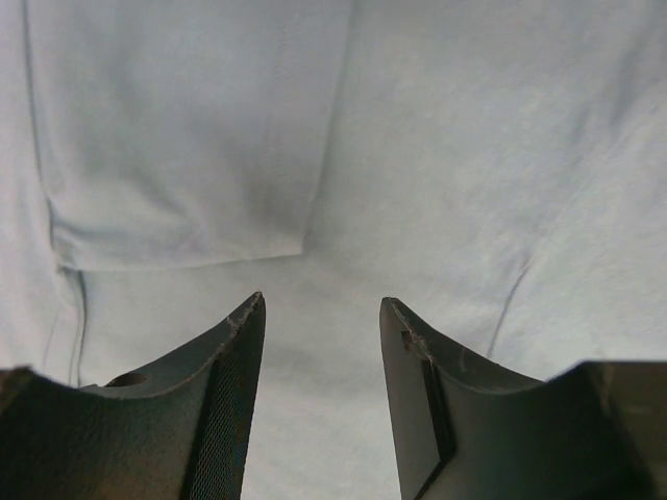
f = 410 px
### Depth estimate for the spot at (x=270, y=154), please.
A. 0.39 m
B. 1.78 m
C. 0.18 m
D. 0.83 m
C. 0.18 m

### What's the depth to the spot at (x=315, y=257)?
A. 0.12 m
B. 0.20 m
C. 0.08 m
B. 0.20 m

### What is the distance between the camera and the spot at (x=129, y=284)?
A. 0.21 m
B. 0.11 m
A. 0.21 m

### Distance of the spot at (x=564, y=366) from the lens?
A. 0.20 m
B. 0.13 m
A. 0.20 m

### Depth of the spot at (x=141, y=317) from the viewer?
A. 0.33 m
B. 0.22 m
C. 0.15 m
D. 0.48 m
B. 0.22 m

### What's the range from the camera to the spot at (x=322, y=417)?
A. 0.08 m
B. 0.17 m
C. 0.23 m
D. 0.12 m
C. 0.23 m

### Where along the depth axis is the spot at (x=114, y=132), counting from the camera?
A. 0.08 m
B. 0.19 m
B. 0.19 m

